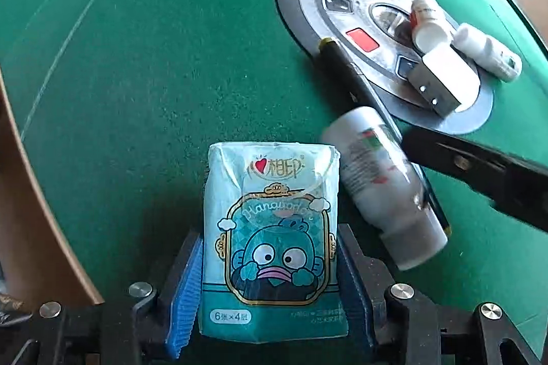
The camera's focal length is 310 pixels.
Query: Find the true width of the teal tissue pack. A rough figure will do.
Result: 2 in.
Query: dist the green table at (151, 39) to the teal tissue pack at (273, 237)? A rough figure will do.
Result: 6 in.
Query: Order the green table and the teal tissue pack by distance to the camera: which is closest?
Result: The teal tissue pack.
